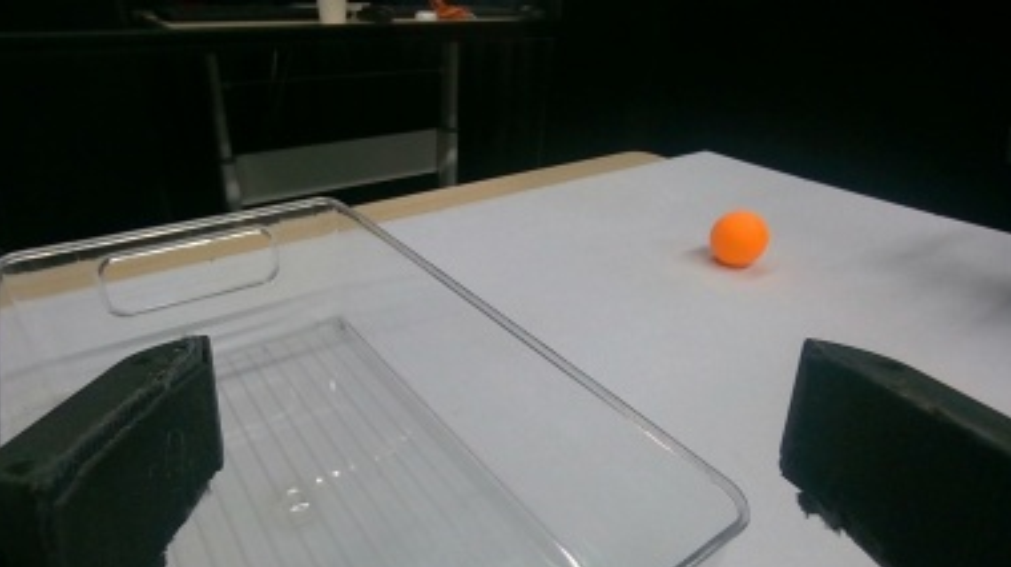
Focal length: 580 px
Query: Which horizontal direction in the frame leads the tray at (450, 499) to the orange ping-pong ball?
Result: Right.
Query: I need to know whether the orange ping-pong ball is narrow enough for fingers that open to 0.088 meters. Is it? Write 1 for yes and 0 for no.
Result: 1
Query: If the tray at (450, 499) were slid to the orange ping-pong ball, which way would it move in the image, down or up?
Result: Up.
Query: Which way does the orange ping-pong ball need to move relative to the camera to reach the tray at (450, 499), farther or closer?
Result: Closer.
